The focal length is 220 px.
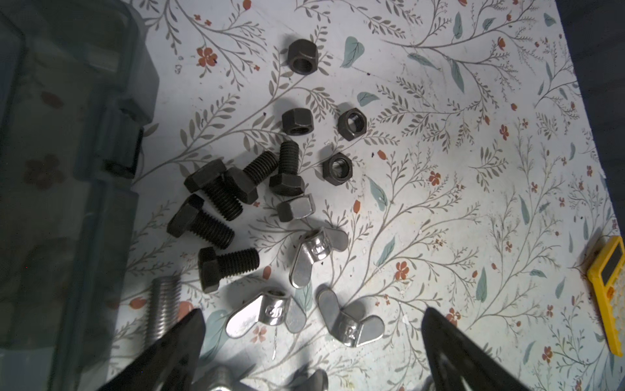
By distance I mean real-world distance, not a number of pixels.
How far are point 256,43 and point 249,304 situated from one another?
168mm

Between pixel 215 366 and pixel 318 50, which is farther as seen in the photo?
pixel 318 50

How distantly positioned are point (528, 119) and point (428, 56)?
0.170m

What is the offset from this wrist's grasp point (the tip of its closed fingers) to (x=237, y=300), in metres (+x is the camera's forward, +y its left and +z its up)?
(0.051, 0.049, -0.014)

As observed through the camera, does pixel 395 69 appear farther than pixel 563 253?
No

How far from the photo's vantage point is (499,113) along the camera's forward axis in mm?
259

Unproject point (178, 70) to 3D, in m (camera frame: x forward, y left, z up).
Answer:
(0.142, 0.087, 0.076)

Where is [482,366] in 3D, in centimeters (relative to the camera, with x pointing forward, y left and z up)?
(6.4, -5.0, -4.7)

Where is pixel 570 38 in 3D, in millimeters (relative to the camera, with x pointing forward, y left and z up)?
(351, -414, 235)

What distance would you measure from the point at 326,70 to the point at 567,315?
406mm

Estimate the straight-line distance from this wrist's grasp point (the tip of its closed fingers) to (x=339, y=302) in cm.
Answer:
8.4

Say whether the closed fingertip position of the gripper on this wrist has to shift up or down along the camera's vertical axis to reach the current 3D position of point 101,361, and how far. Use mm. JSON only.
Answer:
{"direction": "down", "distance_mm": 27}

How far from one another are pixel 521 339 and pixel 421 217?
188 millimetres

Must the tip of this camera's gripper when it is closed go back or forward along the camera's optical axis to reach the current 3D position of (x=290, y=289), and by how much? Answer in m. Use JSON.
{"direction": "forward", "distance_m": 0.064}

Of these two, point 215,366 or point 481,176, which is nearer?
point 215,366

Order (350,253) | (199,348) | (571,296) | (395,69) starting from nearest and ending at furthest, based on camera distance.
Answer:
(199,348) → (350,253) → (395,69) → (571,296)

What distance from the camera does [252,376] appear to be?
145mm

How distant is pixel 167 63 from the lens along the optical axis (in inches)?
5.50

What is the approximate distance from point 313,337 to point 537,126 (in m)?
0.364

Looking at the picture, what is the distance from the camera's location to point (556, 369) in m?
0.262

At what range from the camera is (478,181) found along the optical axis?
23.7 centimetres

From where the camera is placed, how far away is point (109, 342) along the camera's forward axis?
0.115m

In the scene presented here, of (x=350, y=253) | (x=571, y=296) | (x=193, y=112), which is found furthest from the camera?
(x=571, y=296)

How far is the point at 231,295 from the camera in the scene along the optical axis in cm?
14.4

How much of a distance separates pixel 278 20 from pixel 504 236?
11.98 inches

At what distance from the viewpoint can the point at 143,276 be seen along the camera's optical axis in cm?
12.7

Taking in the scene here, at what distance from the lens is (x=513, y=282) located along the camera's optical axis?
24.6 cm
